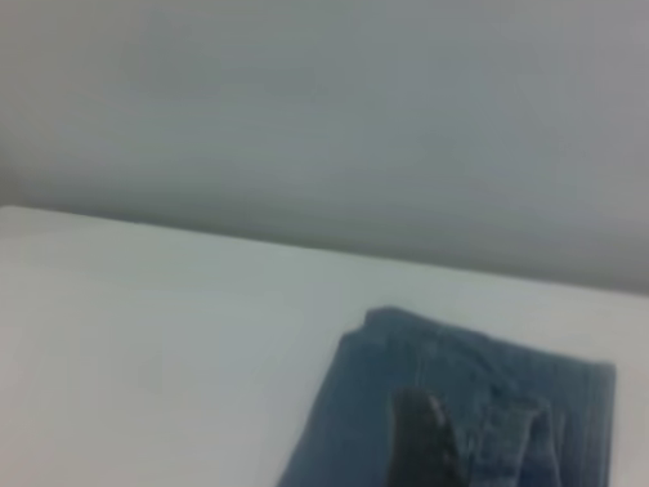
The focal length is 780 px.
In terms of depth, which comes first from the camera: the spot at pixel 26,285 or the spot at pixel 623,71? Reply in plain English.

The spot at pixel 623,71.

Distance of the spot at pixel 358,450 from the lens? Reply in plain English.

Around 72.9 centimeters.

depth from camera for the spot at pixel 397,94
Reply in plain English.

The camera is 86.4 centimeters from the spot at pixel 397,94.

